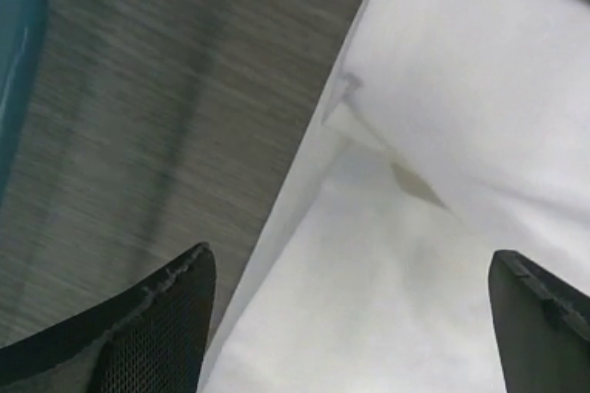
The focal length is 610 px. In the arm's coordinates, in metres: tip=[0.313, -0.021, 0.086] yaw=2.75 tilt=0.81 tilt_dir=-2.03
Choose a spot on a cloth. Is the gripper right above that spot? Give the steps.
Cloth: at (566, 139)
Going straight down, the gripper lands at: (345, 223)
Gap right in the picture: about 0.083 m
Gap up in the picture: about 0.031 m
Picture right, in the arm's axes = (cos(yaw), sin(yaw)) = (cos(2.75), sin(2.75)) = (-0.924, 0.382)
Picture up, in the arm's axes = (-sin(yaw), cos(yaw)) = (-0.382, -0.924)
Move = gap right * picture right + gap up * picture up = 0.083 * (-0.924, 0.382) + 0.031 * (-0.382, -0.924) = (-0.089, 0.003) m
Target = tip + move = (0.313, -0.021) + (-0.089, 0.003) = (0.224, -0.018) m
Distance to move = sqrt((-0.089)^2 + 0.003^2) = 0.089 m
Lined up (within 0.02 m)? 0.089 >= 0.02, so no
